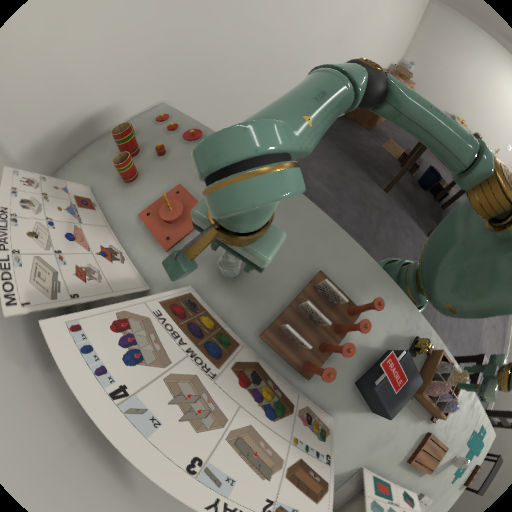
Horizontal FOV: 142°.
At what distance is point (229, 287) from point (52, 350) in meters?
0.336

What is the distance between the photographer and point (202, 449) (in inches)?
5.51

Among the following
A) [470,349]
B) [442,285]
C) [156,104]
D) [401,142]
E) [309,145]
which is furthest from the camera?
[401,142]

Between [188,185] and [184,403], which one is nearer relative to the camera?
[184,403]

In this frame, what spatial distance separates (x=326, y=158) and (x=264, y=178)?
1.959 metres

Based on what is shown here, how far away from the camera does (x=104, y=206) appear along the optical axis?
456 mm

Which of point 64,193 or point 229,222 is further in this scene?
point 64,193

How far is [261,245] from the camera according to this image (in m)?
0.229

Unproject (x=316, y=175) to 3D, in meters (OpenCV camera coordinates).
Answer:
(0.519, -0.691, 1.630)

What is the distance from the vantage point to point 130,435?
0.107m

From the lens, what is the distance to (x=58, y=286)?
0.209 metres

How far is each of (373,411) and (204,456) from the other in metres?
0.402

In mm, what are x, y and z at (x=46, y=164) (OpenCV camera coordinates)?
(-797, -348, 436)

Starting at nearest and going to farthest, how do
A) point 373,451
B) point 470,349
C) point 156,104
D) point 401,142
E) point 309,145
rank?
point 309,145, point 373,451, point 156,104, point 470,349, point 401,142

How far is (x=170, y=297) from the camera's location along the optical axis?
1.067ft

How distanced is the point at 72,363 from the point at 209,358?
0.632 feet

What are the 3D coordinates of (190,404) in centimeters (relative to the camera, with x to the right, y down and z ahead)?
(-7.4, 16.9, 18.4)

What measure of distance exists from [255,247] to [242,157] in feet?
0.405

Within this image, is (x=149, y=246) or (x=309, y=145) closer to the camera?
(x=309, y=145)

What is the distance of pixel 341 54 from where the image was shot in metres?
1.089

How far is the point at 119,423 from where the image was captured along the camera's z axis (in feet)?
0.361

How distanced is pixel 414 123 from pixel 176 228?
0.508 meters

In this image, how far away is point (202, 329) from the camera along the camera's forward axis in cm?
32.0
